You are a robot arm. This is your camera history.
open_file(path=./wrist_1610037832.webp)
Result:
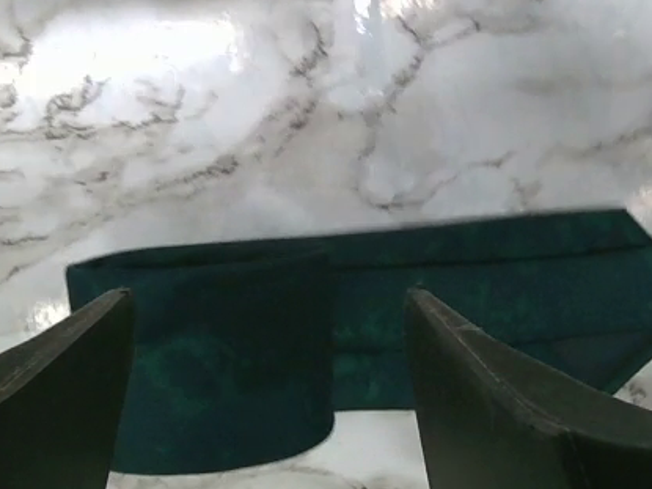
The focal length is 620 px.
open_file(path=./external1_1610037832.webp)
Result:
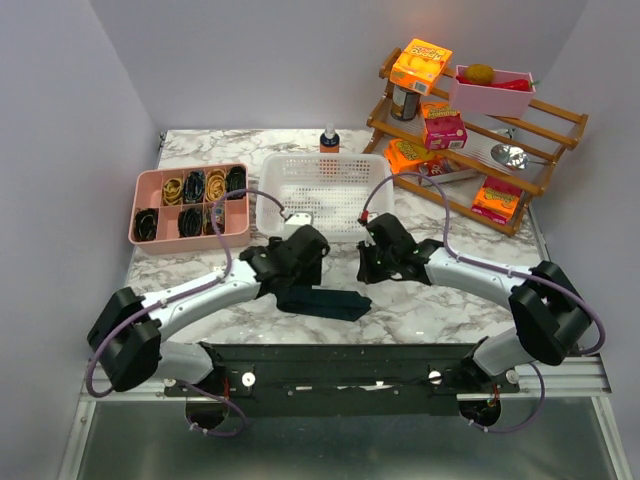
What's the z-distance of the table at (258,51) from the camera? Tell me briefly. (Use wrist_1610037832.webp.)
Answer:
Around 213 mm.
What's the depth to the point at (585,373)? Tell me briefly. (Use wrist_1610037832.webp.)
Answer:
The point at (585,373) sits about 248 mm away.
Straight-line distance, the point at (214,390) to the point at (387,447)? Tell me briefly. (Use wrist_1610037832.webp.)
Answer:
Estimated: 76 mm.
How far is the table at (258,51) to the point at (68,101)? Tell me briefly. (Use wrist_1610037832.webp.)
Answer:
approx 70 mm
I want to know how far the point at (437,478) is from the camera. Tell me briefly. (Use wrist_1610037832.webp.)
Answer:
The depth is 122 mm.
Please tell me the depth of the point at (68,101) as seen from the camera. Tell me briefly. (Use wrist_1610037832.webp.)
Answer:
212 mm.
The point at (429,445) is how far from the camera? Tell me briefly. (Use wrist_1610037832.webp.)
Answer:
It's 129 mm away.
